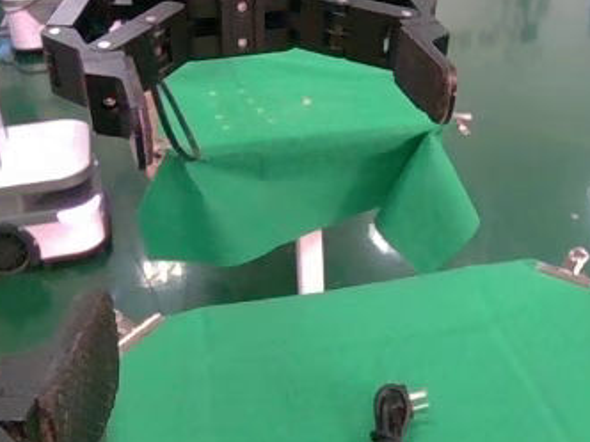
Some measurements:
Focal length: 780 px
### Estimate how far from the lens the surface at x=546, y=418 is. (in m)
Roughly 0.77 metres.

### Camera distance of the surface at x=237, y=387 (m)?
The surface at x=237, y=387 sits about 0.83 metres away.

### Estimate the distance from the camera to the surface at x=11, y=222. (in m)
2.30 metres from the camera.

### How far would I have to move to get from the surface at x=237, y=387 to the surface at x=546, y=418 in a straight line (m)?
Straight line: 0.33 metres.

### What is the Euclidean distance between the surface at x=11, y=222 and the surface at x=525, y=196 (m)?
Just about 1.54 metres.

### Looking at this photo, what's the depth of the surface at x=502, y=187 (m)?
Roughly 2.44 metres.

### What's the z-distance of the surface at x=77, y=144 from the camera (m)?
2.41 metres from the camera.

